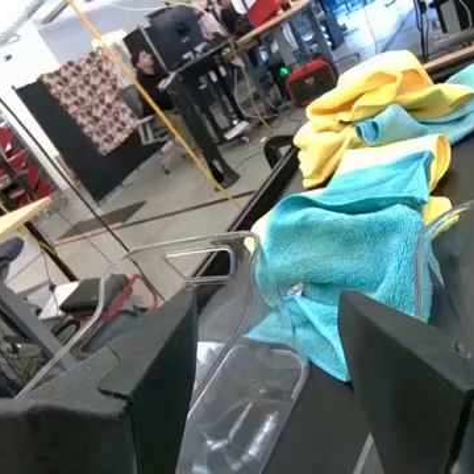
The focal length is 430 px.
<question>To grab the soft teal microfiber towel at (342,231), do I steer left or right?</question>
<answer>right</answer>
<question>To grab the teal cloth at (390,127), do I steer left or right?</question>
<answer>right</answer>
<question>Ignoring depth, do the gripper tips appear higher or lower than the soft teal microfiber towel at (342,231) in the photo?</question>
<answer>lower</answer>
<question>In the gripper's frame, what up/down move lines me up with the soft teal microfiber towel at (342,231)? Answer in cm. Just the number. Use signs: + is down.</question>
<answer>5.2</answer>
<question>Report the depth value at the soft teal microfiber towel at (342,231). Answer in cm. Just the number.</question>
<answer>33.7</answer>
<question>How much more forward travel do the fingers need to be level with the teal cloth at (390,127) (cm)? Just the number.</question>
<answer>38.2</answer>
